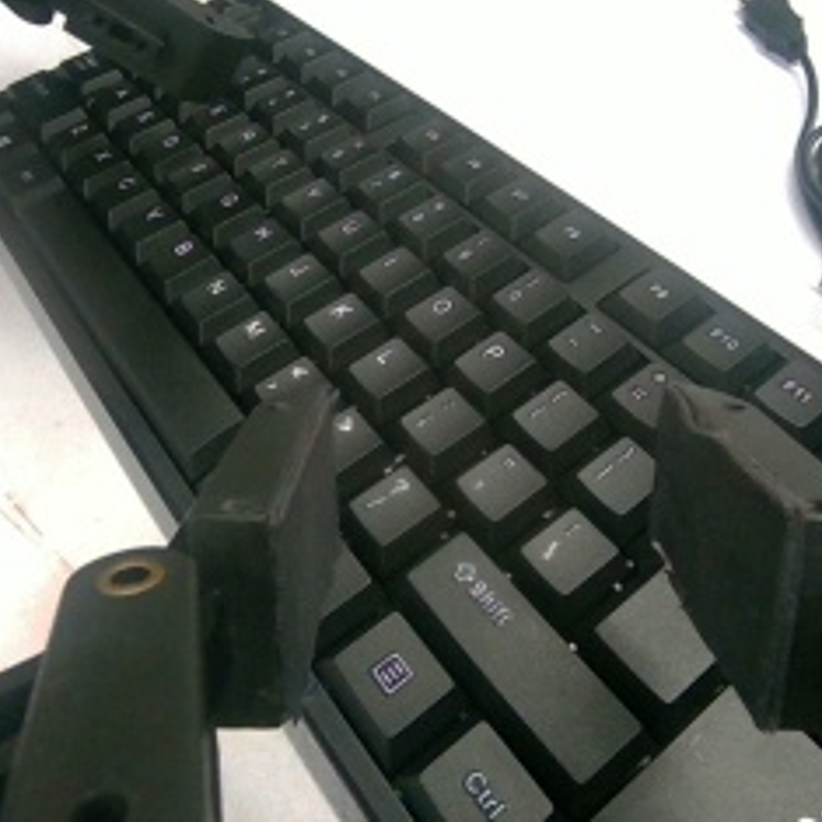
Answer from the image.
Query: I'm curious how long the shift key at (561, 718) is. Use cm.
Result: around 4.6 cm
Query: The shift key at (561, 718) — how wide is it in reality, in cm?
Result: around 1.6 cm
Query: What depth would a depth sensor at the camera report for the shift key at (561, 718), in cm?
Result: around 12.1 cm
